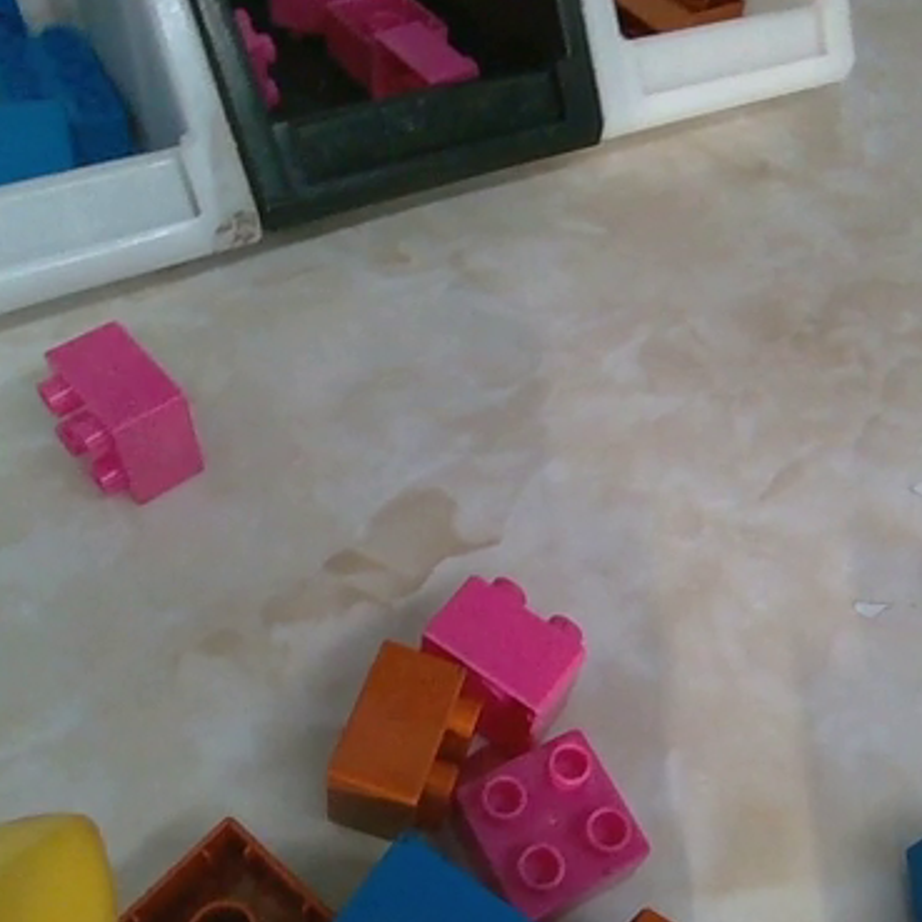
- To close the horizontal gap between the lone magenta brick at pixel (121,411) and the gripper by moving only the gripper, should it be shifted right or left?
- left
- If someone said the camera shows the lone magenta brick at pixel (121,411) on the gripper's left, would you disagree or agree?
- agree
